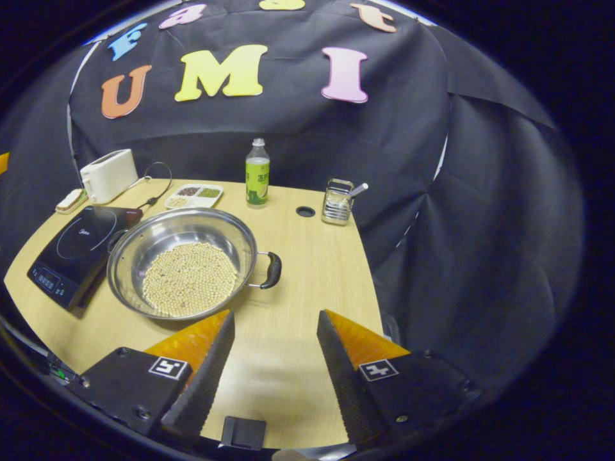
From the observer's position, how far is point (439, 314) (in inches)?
25.80

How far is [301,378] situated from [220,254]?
0.300m

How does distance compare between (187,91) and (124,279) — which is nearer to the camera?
(124,279)

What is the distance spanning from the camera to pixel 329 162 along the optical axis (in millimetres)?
761

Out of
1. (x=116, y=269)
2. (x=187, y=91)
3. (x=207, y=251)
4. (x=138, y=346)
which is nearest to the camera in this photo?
(x=138, y=346)

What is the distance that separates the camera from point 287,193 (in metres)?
0.679

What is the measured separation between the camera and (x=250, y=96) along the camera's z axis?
57.9cm

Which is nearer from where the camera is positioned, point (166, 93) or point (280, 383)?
point (280, 383)

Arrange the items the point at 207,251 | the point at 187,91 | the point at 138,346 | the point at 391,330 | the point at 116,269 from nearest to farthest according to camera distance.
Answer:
the point at 138,346
the point at 116,269
the point at 207,251
the point at 187,91
the point at 391,330

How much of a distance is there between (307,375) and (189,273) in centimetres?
29.0

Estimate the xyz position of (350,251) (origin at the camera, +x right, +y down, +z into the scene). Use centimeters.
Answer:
(10.0, 5.6, 47.2)

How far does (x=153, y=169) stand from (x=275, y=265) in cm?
76.9

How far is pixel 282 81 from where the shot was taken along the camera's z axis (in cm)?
55.0

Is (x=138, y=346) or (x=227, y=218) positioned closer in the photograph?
(x=138, y=346)

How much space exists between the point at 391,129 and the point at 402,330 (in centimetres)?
102.7

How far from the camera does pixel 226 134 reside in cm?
66.7

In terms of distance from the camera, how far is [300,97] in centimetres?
59.2

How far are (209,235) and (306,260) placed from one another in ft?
0.699

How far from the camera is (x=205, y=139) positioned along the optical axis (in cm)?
67.1

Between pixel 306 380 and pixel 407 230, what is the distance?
92.0cm

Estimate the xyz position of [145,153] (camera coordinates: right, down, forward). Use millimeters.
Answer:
(-704, -408, 651)

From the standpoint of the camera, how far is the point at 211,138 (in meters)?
0.671

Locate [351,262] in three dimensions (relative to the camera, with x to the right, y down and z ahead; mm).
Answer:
(98, 78, 444)
